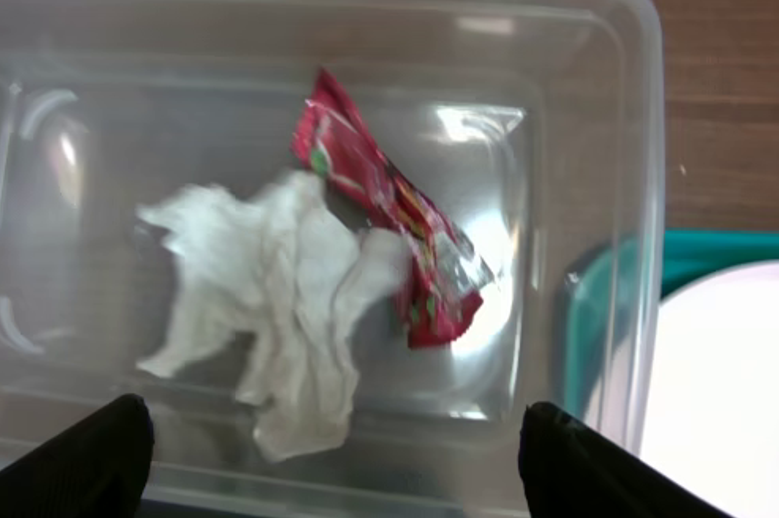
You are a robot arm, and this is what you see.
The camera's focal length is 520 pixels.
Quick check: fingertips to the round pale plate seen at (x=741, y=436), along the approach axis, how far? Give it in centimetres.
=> 10.8 centimeters.
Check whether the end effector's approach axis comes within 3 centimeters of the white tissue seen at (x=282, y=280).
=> No.
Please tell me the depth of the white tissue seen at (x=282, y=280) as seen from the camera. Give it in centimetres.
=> 25.1 centimeters.
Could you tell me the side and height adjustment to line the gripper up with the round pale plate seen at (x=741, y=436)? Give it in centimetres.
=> 19.5 centimeters right, then 12.0 centimeters down.
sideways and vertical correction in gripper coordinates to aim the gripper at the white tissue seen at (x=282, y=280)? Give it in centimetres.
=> 2.7 centimeters left, then 5.5 centimeters down.
